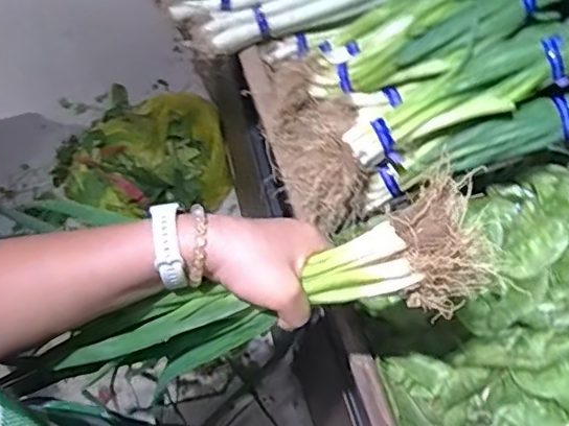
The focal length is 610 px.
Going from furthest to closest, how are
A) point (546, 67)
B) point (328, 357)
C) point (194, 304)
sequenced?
1. point (328, 357)
2. point (546, 67)
3. point (194, 304)

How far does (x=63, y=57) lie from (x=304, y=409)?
1396mm

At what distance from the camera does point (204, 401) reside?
1361mm

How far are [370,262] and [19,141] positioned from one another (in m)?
1.335

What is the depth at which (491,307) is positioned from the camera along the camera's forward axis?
26.46 inches

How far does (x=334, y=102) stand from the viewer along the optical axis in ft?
2.187

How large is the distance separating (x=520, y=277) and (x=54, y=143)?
123.2 centimetres

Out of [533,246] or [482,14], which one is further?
[533,246]

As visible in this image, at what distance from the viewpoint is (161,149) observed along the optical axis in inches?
56.51

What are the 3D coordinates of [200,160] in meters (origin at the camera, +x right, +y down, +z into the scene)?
(-0.206, -0.129, 1.478)

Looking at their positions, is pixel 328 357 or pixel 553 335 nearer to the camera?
pixel 553 335

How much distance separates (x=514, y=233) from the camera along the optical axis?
2.267ft

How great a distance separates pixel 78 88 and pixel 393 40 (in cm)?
172.1

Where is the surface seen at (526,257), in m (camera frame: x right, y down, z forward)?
(0.262, 0.048, 0.674)

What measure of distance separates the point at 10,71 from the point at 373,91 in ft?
5.541

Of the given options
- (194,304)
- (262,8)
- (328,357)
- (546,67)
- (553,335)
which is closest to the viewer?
(194,304)

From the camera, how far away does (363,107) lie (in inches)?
26.57

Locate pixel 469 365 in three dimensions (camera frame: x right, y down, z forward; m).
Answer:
(0.200, 0.166, 0.672)

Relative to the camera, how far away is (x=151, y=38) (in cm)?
202.8

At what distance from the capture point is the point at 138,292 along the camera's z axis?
1.430 ft

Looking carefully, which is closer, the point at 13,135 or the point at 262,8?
the point at 262,8

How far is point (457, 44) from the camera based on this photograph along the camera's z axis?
2.028ft

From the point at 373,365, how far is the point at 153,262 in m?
0.336
